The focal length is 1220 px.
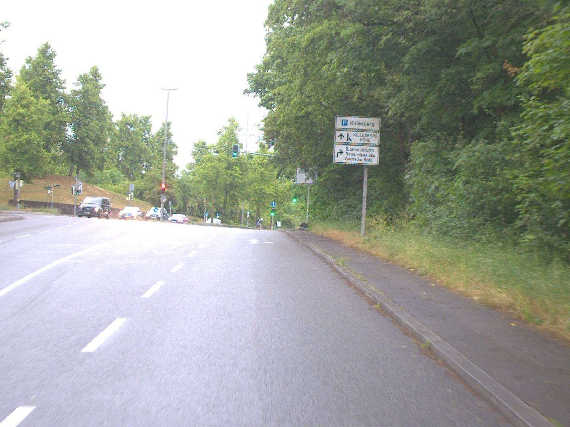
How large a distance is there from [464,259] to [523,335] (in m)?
7.80

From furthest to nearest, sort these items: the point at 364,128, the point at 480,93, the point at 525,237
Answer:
the point at 364,128 → the point at 480,93 → the point at 525,237

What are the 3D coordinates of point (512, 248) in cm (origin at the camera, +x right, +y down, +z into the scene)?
(381, 58, 2047)

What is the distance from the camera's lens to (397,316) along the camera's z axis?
15.0 meters

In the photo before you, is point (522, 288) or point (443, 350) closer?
point (443, 350)

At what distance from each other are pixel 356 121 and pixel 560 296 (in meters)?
26.8

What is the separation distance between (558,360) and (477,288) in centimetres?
635

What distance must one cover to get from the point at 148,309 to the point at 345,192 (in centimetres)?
4611

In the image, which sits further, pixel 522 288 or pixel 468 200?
pixel 468 200

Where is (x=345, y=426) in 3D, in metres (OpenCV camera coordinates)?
(0.40, 1.40, 8.07)

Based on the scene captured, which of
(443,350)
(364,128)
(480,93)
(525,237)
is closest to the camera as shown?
(443,350)

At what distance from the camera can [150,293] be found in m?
17.8

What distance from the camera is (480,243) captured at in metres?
20.2

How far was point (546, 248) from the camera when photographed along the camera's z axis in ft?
63.9

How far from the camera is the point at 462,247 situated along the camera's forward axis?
67.4 ft

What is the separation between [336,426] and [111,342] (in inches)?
180

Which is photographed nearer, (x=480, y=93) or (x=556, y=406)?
(x=556, y=406)

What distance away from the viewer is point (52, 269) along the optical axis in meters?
22.2

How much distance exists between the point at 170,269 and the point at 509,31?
29.8 feet

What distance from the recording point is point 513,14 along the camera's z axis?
30.8 metres

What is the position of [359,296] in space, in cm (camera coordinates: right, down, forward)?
(110, 121, 1794)

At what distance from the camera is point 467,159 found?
23.5 m

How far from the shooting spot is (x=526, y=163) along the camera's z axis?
22494 millimetres
